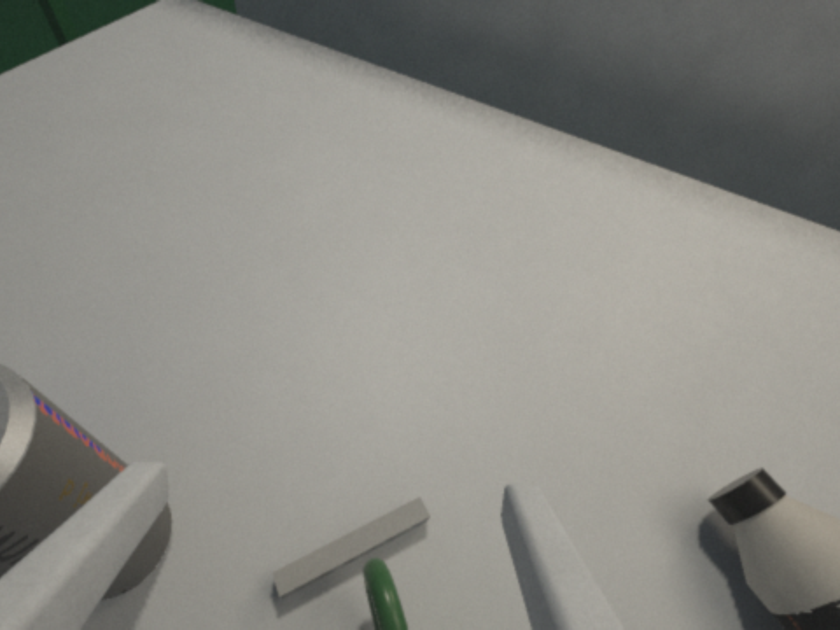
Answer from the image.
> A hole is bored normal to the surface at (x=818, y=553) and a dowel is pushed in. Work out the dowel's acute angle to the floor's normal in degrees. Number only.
38
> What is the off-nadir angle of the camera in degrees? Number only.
36
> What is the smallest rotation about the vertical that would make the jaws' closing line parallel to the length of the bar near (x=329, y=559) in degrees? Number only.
30
